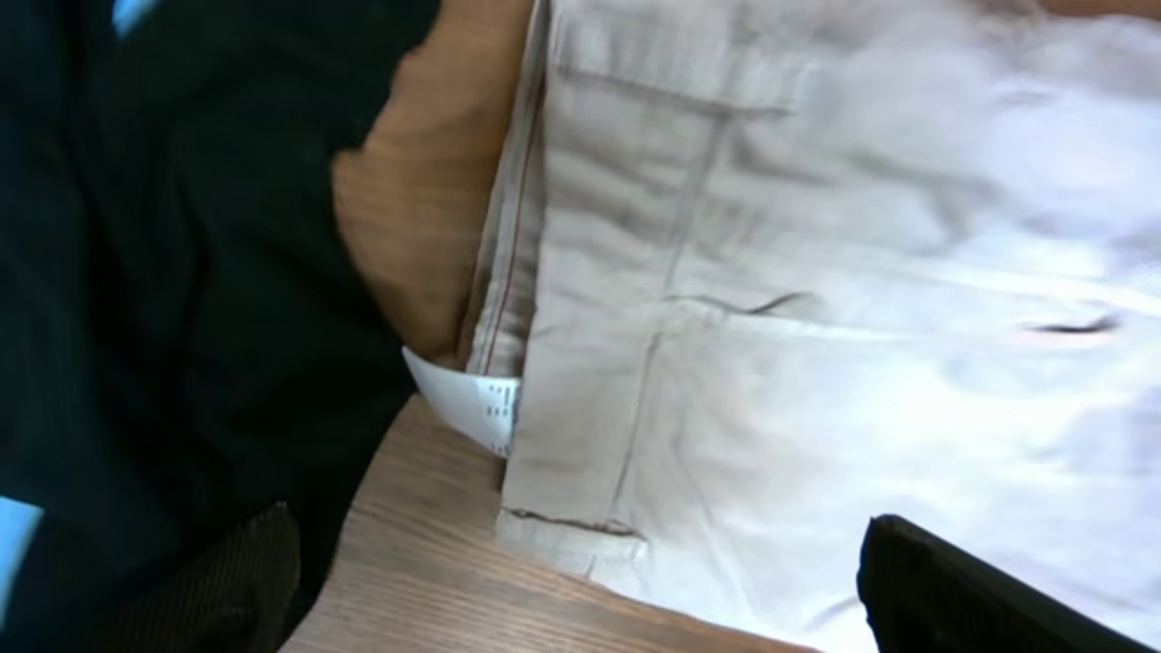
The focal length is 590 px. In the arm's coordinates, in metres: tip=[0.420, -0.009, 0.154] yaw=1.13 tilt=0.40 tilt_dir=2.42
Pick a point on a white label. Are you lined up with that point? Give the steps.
White label: at (476, 403)
Where the gripper would land: (538, 380)
Gap right in the image ≈ -0.026 m
Gap up in the image ≈ -0.009 m
Image right, in the arm's axes = (cos(yaw), sin(yaw)) = (cos(1.13), sin(1.13)) = (0.427, 0.904)
Image up, in the arm's axes = (-sin(yaw), cos(yaw)) = (-0.904, 0.427)
Move = gap right * image right + gap up * image up = -0.026 * (0.427, 0.904) + (-0.009) * (-0.904, 0.427) = (-0.003, -0.027) m
Target = tip + move = (0.420, -0.009) + (-0.003, -0.027) = (0.417, -0.036) m
Distance to move = sqrt((-0.003)^2 + (-0.027)^2) = 0.027 m
Lined up (within 0.02 m)? 0.027 >= 0.02, so no
